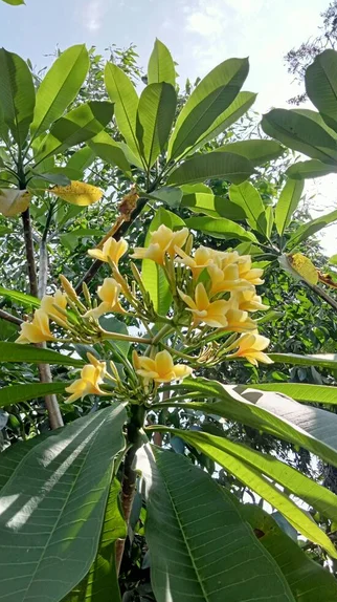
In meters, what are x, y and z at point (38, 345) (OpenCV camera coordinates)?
(-0.22, 0.08, 0.87)

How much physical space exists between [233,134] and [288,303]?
1315mm

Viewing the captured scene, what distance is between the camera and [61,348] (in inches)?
62.2

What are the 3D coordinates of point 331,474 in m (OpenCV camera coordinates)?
(0.74, 0.79, 2.35)

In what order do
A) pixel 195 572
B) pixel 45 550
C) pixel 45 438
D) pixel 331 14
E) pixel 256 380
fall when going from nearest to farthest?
1. pixel 45 550
2. pixel 195 572
3. pixel 45 438
4. pixel 256 380
5. pixel 331 14

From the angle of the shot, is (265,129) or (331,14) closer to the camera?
(265,129)

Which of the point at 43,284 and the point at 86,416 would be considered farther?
the point at 43,284

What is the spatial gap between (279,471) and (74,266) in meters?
2.01

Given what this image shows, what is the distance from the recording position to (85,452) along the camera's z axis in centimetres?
61

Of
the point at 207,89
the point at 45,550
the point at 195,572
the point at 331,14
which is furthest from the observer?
the point at 331,14

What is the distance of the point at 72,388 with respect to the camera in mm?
625

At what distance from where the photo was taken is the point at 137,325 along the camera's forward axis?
2192mm

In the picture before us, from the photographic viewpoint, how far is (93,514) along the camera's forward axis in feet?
1.49

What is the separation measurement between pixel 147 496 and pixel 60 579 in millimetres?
241

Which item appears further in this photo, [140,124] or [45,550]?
[140,124]

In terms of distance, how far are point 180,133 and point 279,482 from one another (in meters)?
0.70

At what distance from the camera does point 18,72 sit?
0.88m

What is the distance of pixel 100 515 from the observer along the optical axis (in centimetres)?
45

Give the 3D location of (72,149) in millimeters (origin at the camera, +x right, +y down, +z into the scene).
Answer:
(-509, -803, 2724)

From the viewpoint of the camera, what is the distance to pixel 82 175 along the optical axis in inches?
44.9

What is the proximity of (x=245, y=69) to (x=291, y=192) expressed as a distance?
1.35ft

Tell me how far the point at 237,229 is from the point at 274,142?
221 mm

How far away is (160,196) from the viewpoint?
879mm
